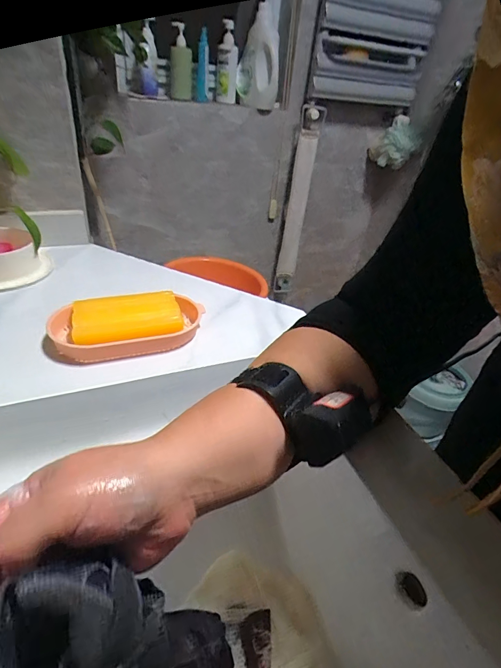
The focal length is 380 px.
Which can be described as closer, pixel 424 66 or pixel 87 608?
pixel 87 608

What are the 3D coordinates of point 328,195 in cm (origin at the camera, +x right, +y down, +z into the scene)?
(32.7, -58.5, 161.8)

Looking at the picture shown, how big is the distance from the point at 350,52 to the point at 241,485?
1.493 meters

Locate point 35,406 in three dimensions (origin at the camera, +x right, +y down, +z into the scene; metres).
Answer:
(-0.184, 0.062, 0.328)

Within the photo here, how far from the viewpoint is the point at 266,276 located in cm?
174.3

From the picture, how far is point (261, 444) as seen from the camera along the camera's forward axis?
0.810 ft

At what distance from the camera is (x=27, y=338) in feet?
1.400

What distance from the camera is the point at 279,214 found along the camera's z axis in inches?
61.81

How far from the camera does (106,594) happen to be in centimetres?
18.3

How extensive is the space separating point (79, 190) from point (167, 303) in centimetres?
28.9

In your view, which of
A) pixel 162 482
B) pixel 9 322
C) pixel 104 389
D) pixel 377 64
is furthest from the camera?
pixel 377 64

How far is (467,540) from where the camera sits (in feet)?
0.852

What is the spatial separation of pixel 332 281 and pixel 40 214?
163.0 cm

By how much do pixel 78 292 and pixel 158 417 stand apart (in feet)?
0.785

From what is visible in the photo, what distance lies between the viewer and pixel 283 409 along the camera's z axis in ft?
0.844

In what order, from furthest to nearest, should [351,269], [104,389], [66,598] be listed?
[351,269]
[104,389]
[66,598]

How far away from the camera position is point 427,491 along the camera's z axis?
28.7 centimetres

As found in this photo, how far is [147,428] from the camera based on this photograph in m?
0.377

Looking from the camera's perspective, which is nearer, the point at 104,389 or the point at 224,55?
the point at 104,389

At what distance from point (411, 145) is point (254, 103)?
2.044ft

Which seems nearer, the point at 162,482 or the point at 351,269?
the point at 162,482

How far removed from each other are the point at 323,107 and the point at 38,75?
111.0 cm

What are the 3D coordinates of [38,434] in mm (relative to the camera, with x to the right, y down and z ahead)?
(-184, 88, 333)
